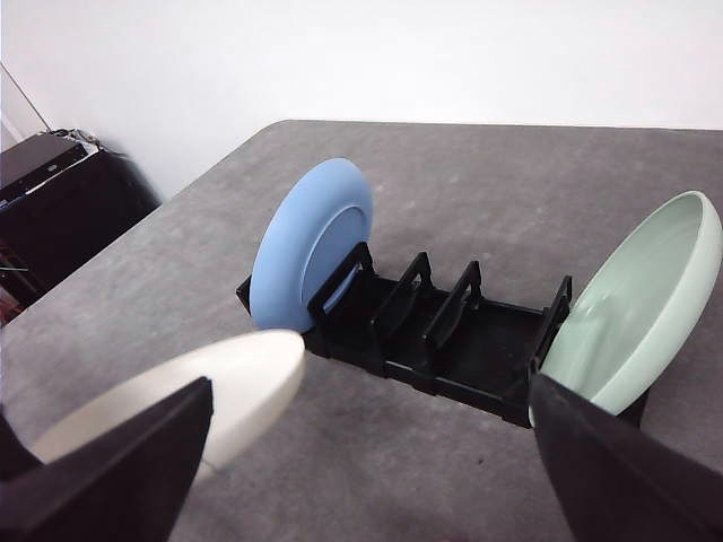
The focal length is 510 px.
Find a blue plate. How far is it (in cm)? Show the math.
Position in the image: (322, 219)
Endpoints: (257, 325), (357, 168)
Size in pixels = √((357 − 257)² + (325 − 168)²) = 186 px
True size ≈ 18.3 cm
Depth = focal length × true size / size in pixels = 510 × 18.3 / 186 = 50.2 cm
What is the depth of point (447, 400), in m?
0.471
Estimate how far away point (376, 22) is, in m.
0.828
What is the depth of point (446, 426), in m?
0.451
